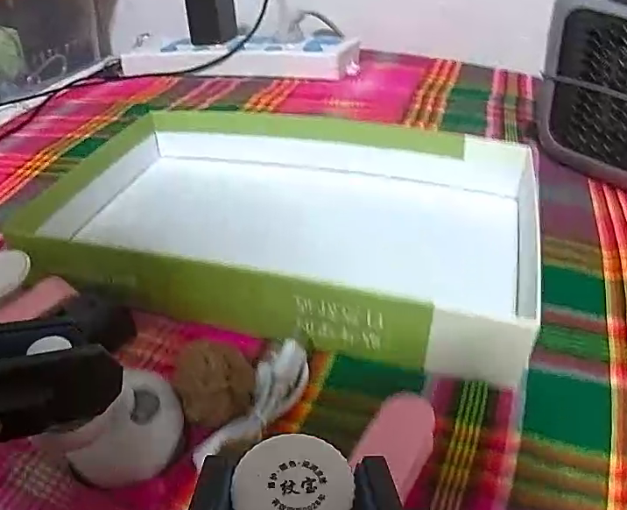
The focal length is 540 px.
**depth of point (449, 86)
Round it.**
19 in.

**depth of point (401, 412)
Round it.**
6 in.

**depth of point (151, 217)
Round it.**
12 in.

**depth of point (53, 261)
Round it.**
9 in.

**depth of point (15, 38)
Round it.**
21 in.

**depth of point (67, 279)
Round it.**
9 in.

